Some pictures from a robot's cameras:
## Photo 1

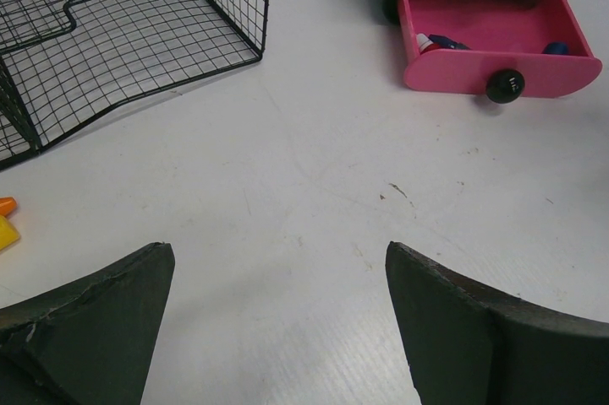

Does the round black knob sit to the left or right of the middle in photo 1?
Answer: right
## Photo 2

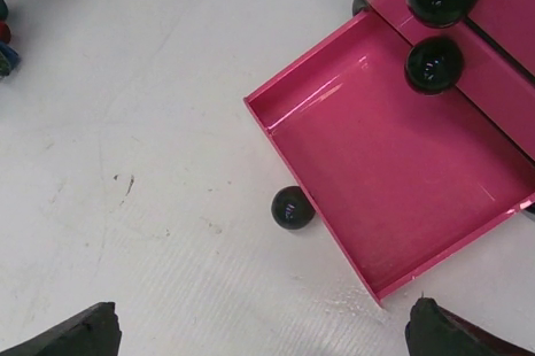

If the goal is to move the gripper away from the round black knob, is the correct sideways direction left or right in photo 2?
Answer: left
